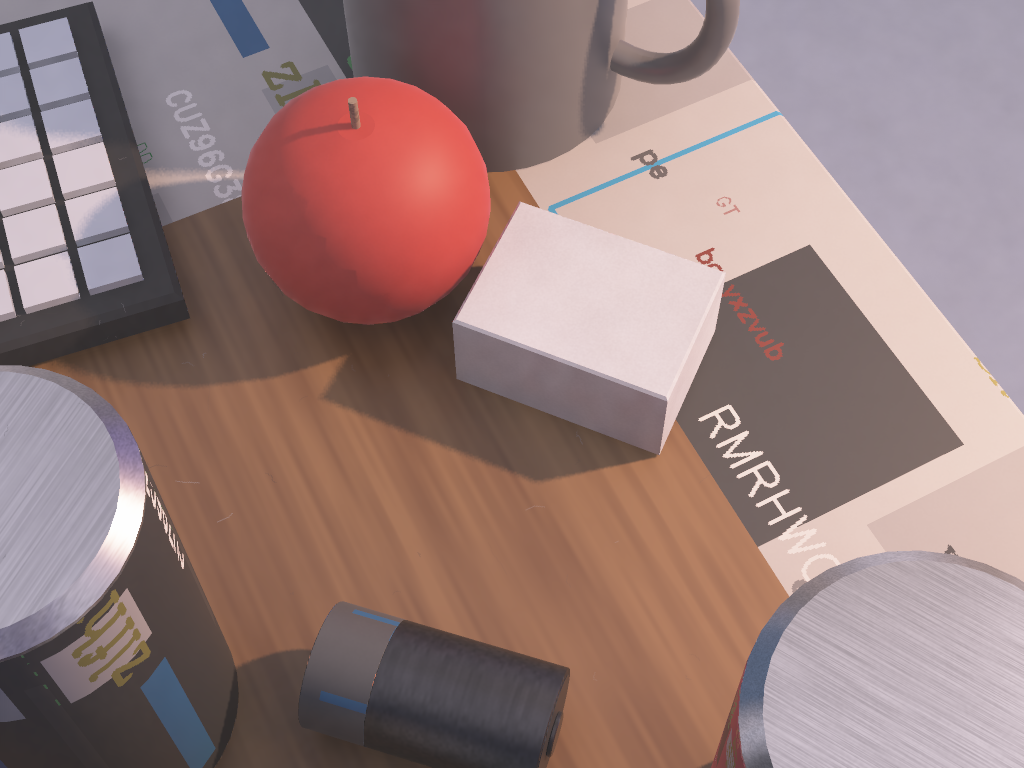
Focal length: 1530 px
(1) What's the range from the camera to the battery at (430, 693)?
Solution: approx. 36.8 centimetres
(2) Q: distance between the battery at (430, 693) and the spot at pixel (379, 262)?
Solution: approx. 11.9 centimetres
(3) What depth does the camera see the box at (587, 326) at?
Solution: approx. 42.3 centimetres
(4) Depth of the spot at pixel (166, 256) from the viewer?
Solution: approx. 45.9 centimetres
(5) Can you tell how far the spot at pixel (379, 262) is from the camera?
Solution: approx. 41.6 centimetres
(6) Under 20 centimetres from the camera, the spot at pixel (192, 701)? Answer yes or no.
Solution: no
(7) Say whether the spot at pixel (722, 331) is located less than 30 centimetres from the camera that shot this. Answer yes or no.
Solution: no
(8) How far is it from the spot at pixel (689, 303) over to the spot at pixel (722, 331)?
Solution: approx. 3.7 centimetres
